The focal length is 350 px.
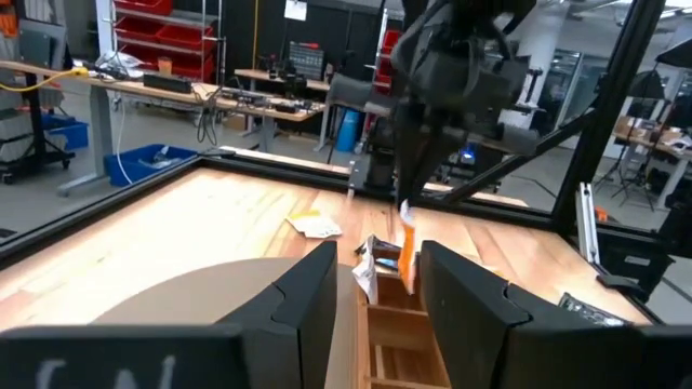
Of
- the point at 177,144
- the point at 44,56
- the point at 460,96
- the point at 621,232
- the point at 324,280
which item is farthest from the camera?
the point at 177,144

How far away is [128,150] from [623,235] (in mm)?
3082

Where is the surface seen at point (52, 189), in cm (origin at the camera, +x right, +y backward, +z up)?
(-192.0, -224.3, 5.2)

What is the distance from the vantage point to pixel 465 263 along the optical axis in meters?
0.085

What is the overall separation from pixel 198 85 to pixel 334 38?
101.11 inches

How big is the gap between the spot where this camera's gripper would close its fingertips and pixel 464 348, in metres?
0.040

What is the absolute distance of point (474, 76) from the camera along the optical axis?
23.2 cm

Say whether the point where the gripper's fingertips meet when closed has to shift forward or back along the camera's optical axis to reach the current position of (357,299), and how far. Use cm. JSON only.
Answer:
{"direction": "forward", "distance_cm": 19.5}

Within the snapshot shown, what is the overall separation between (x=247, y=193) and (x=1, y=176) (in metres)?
2.482

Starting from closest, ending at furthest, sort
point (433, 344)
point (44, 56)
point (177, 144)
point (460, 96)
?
point (460, 96)
point (433, 344)
point (44, 56)
point (177, 144)

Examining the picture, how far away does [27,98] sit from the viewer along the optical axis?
222.5 cm

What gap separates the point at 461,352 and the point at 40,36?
9.062ft

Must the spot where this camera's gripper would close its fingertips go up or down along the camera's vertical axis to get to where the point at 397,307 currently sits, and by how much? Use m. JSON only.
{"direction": "down", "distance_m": 0.085}

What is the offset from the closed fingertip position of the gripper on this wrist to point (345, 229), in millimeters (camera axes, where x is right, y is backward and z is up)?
(-15, -436, -31)

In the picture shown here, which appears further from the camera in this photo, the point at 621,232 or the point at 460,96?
the point at 621,232

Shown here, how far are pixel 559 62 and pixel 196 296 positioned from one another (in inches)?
195.43

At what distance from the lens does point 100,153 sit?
2453 millimetres

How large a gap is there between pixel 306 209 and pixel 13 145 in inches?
104.78

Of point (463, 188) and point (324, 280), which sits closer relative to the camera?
point (324, 280)

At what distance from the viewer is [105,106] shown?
2.364 m

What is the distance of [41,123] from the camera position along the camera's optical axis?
233.6cm

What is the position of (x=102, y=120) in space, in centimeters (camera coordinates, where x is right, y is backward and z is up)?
(-169.5, -238.2, 53.1)

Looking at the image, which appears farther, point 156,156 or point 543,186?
point 543,186

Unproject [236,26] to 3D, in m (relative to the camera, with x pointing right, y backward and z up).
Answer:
(-1.376, -4.247, 2.091)

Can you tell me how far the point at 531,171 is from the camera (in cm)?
366.8

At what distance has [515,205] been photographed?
2.413ft

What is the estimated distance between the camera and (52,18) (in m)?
2.227
